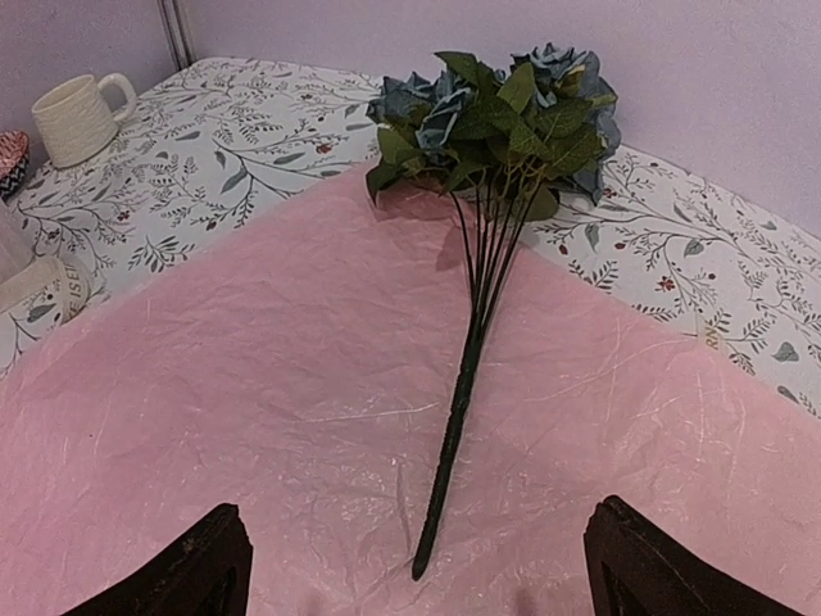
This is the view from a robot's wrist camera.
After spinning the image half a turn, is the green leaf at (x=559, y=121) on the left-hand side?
yes

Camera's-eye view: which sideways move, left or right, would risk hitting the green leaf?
right

